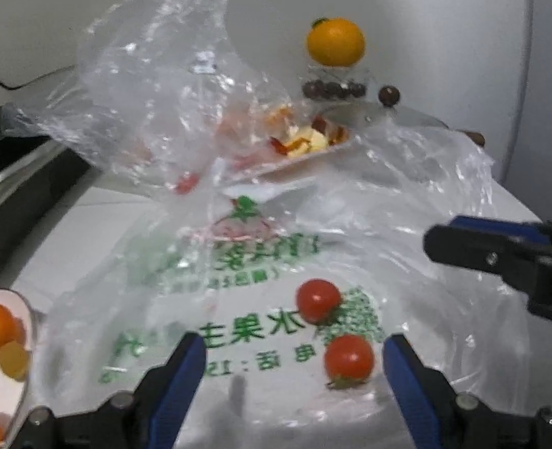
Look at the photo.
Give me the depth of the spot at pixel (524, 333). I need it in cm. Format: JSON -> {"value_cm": 16.2}
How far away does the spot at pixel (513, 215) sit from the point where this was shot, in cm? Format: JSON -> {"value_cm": 29.8}
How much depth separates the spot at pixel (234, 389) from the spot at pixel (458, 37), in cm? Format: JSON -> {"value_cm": 37.5}
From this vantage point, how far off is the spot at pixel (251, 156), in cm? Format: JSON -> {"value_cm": 34.8}
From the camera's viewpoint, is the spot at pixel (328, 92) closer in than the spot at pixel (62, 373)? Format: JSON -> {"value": false}
